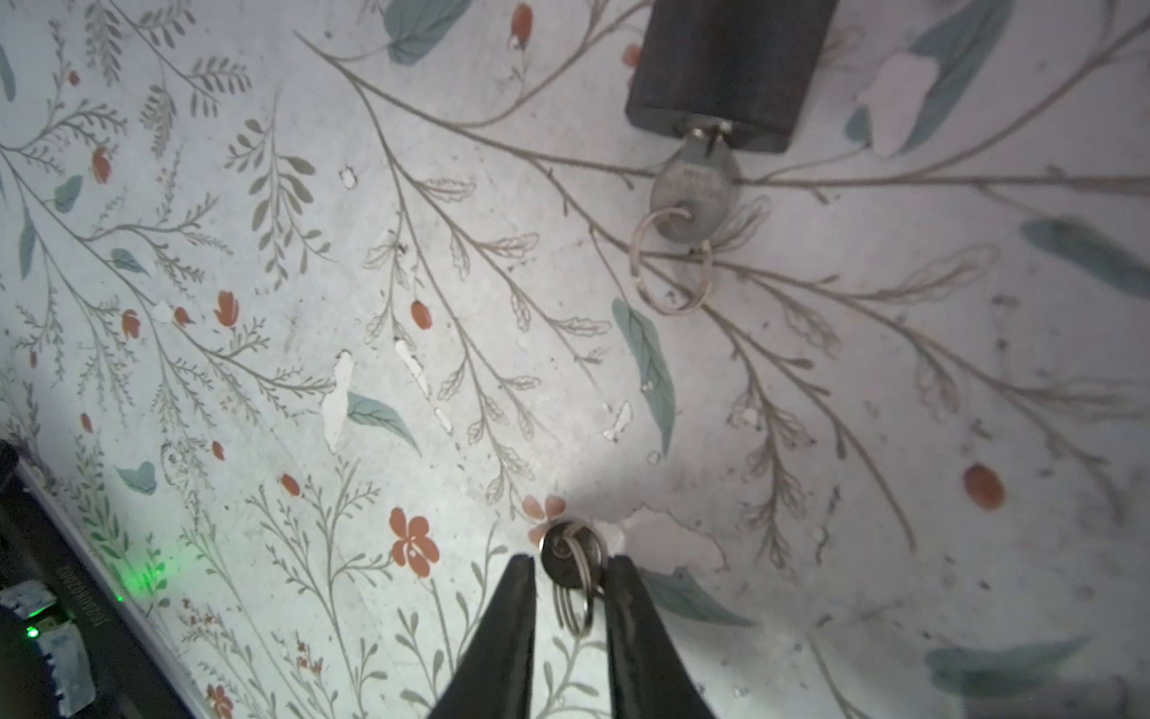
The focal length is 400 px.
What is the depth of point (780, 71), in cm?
7.2
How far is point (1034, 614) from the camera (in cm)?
7.5
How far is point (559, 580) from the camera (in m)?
0.101
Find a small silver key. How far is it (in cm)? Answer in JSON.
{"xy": [692, 186], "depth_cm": 8.1}
